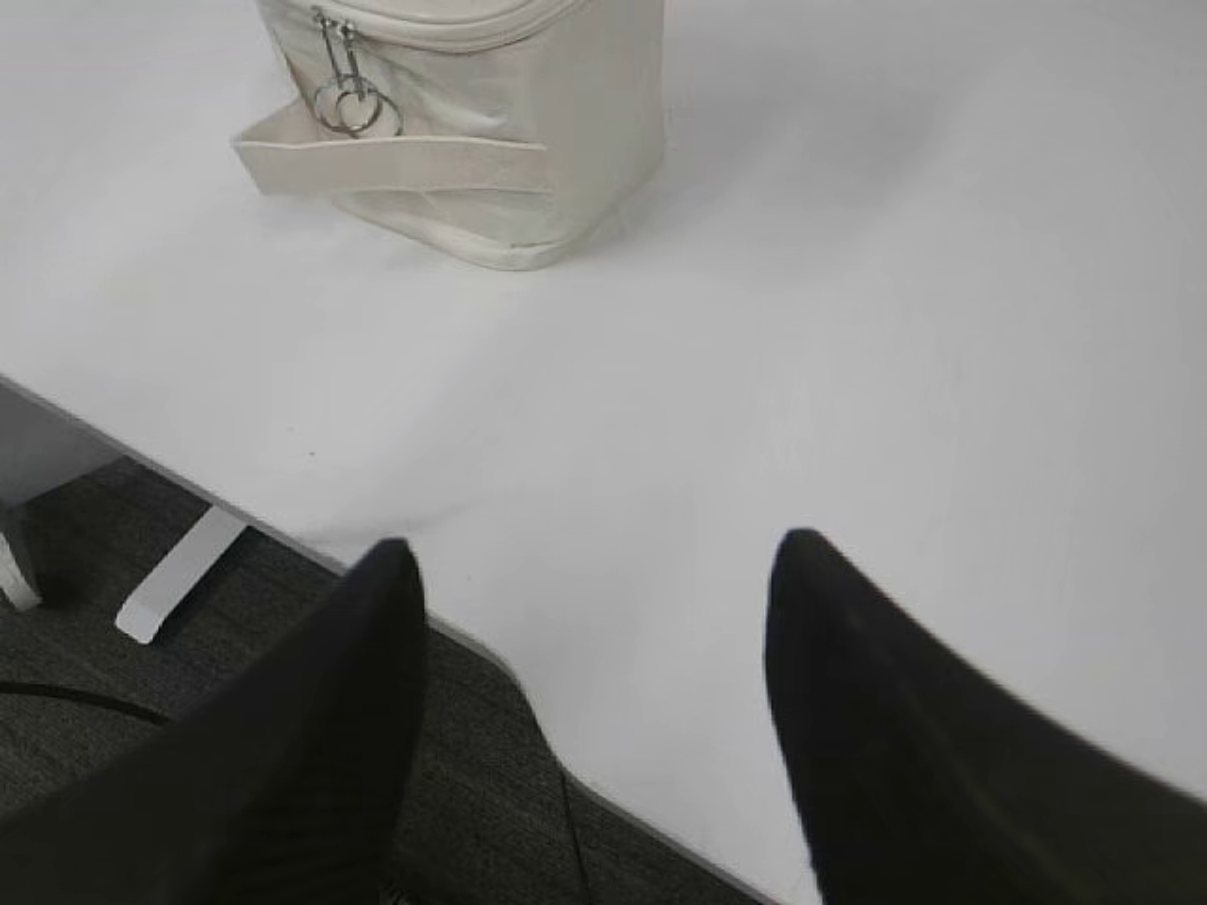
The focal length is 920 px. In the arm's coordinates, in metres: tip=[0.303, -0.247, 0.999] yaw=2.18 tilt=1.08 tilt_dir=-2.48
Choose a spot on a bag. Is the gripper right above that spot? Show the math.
Bag: pixel (479, 127)
Where the gripper would land: (658, 896)
Error right in the image ≈ -0.055 m
Error up in the image ≈ 0.270 m
Image right, in the arm's axes = (cos(yaw), sin(yaw)) = (cos(2.18), sin(2.18)) = (-0.572, 0.820)
Image up, in the arm's axes = (-sin(yaw), cos(yaw)) = (-0.820, -0.572)
Move = error right × image right + error up × image up = -0.055 × (-0.572, 0.820) + 0.270 × (-0.820, -0.572) = (-0.190, -0.200) m
New position = tip + move = (0.303, -0.247) + (-0.190, -0.200) = (0.113, -0.447) m
Distance to move = √((-0.190)² + (-0.200)²) = 0.276 m
Lined up (within 0.02 m)? 0.276 ≥ 0.02, so no
